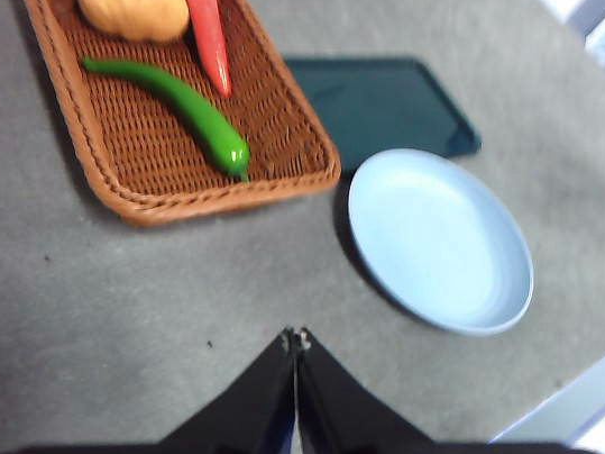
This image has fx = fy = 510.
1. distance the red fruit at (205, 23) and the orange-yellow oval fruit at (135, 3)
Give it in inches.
Around 2.5 inches
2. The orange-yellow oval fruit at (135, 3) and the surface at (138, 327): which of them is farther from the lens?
The orange-yellow oval fruit at (135, 3)
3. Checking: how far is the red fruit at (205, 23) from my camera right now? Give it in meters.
Around 0.472 meters
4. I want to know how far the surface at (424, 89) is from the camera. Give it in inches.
Around 25.4 inches
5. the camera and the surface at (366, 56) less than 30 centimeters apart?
Nope
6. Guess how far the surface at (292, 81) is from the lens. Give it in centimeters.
Around 46.0 centimeters
